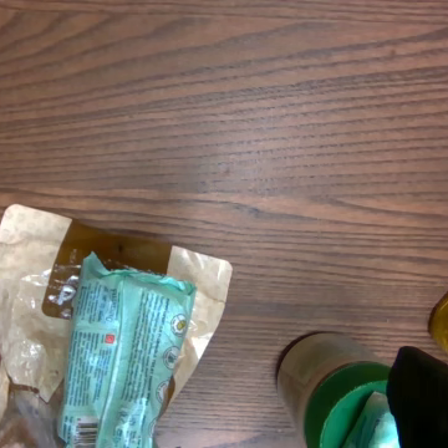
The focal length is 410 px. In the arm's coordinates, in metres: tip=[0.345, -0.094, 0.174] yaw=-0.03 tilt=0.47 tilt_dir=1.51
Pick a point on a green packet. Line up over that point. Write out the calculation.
Green packet: pixel (132, 304)
Where the gripper would land: (173, 281)
Offset right in the image ≈ -0.025 m
Offset up in the image ≈ -0.012 m
Image right, in the arm's axes = (cos(yaw), sin(yaw)) = (cos(-0.03), sin(-0.03)) = (1.000, -0.030)
Image up, in the arm's axes = (-sin(yaw), cos(yaw)) = (0.030, 1.000)
Move = offset right × image right + offset up × image up = -0.025 × (1.000, -0.030) + (-0.012) × (0.030, 1.000) = (-0.025, -0.011) m
Target = tip + move = (0.345, -0.094) + (-0.025, -0.011) = (0.320, -0.105) m
Distance to move = √((-0.025)² + (-0.011)²) = 0.027 m
Lined up already (within 0.02 m)? 0.027 ≥ 0.02, so no
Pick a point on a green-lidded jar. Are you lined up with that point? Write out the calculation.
Green-lidded jar: pixel (331, 372)
Where the gripper would land: (173, 281)
Offset right in the image ≈ 0.085 m
Offset up in the image ≈ -0.043 m
Image right, in the arm's axes = (cos(yaw), sin(yaw)) = (cos(-0.03), sin(-0.03)) = (1.000, -0.030)
Image up, in the arm's axes = (-sin(yaw), cos(yaw)) = (0.030, 1.000)
Move = offset right × image right + offset up × image up = 0.085 × (1.000, -0.030) + (-0.043) × (0.030, 1.000) = (0.084, -0.046) m
Target = tip + move = (0.345, -0.094) + (0.084, -0.046) = (0.429, -0.140) m
Distance to move = √(0.084² + (-0.046)²) = 0.096 m
Lined up (within 0.02 m)? 0.096 ≥ 0.02, so no
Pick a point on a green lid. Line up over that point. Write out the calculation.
Green lid: pixel (340, 397)
Where the gripper would land: (173, 281)
Offset right in the image ≈ 0.080 m
Offset up in the image ≈ -0.048 m
Image right, in the arm's axes = (cos(yaw), sin(yaw)) = (cos(-0.03), sin(-0.03)) = (1.000, -0.030)
Image up, in the arm's axes = (-sin(yaw), cos(yaw)) = (0.030, 1.000)
Move = offset right × image right + offset up × image up = 0.080 × (1.000, -0.030) + (-0.048) × (0.030, 1.000) = (0.079, -0.050) m
Target = tip + move = (0.345, -0.094) + (0.079, -0.050) = (0.424, -0.144) m
Distance to move = √(0.079² + (-0.050)²) = 0.093 m
Lined up already (within 0.02 m)? 0.093 ≥ 0.02, so no
